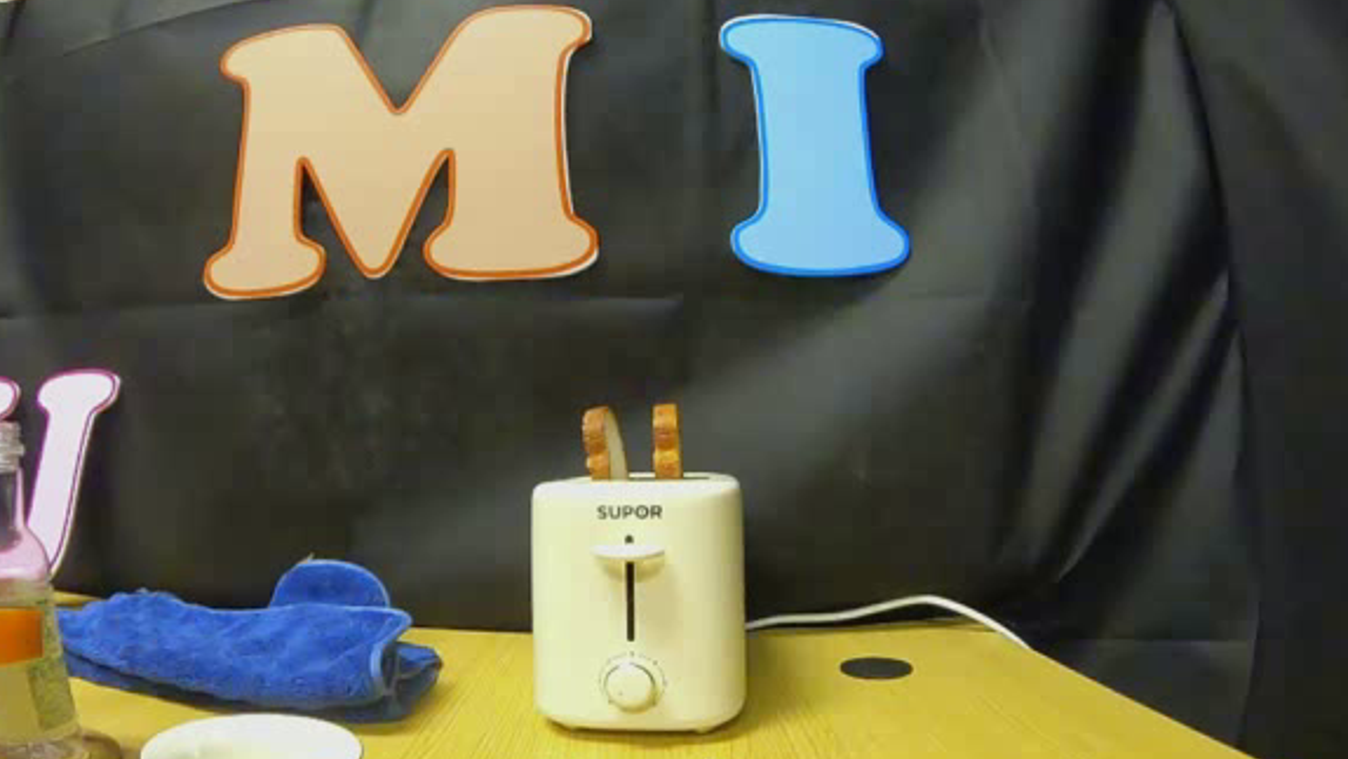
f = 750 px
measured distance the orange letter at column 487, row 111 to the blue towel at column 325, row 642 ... 56.5 centimetres
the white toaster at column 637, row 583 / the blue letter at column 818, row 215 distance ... 44.9 centimetres
